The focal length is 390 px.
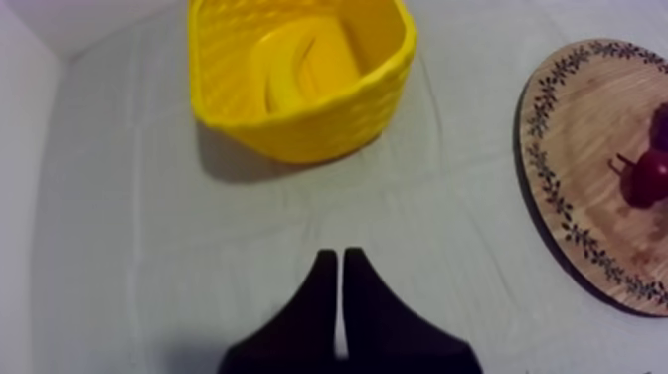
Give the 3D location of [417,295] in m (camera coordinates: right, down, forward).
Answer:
(0.071, 0.091, 0.315)

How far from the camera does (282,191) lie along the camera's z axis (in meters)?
0.38

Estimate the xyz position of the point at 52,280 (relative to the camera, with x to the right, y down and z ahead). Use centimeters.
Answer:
(-36.3, 11.7, 38.8)

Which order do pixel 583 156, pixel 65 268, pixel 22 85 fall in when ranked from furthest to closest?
pixel 22 85 → pixel 65 268 → pixel 583 156

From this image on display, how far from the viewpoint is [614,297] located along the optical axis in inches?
10.44

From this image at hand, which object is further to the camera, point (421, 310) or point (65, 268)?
point (65, 268)

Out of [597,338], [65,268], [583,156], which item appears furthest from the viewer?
[65,268]

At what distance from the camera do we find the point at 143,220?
39.4cm

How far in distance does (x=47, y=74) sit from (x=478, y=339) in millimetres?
751

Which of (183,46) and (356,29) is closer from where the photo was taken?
(356,29)

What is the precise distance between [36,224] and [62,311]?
14.9 centimetres

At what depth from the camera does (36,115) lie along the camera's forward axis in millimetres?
485

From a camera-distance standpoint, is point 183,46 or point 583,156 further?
point 183,46

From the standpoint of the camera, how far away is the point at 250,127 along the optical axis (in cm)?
27.8

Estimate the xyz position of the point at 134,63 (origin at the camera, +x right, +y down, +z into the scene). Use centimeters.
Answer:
(-30.1, -19.1, 50.3)

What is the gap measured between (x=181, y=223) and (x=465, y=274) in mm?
286

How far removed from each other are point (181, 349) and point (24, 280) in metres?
0.29

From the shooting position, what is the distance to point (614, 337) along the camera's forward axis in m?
0.26

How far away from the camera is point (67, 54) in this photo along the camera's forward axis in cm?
54.6

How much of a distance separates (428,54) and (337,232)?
23.0 centimetres

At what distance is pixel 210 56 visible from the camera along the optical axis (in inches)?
14.08

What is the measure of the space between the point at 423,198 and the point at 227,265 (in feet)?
0.64

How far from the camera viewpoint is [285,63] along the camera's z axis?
418mm
